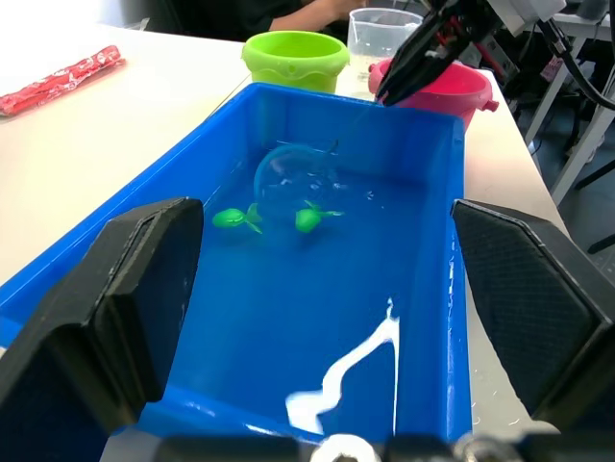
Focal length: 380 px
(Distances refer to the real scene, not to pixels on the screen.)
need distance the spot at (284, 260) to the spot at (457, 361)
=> around 5.8 inches
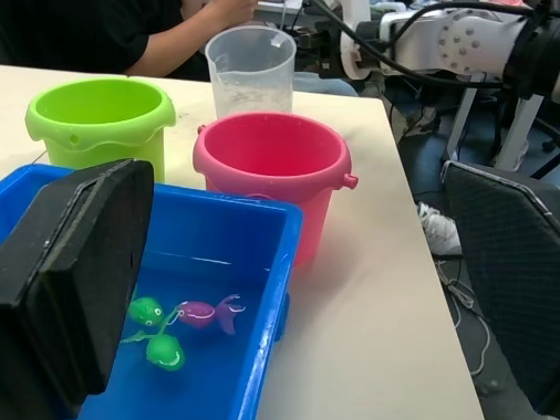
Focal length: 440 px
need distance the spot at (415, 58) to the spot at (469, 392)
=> around 11.0 inches
